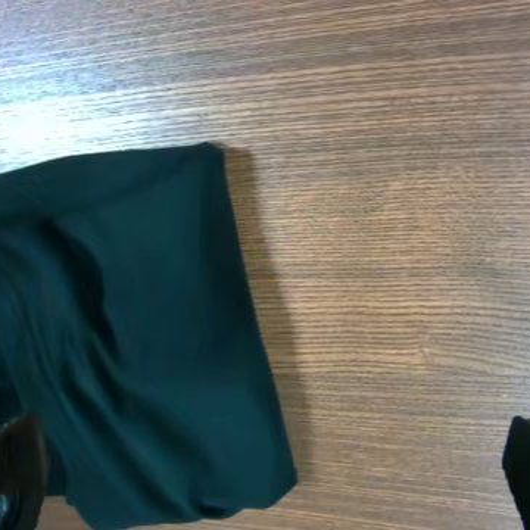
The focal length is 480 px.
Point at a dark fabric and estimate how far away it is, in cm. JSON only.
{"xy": [34, 289], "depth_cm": 26.3}
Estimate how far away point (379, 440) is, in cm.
25.1
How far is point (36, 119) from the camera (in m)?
0.256
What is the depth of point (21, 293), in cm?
26.6
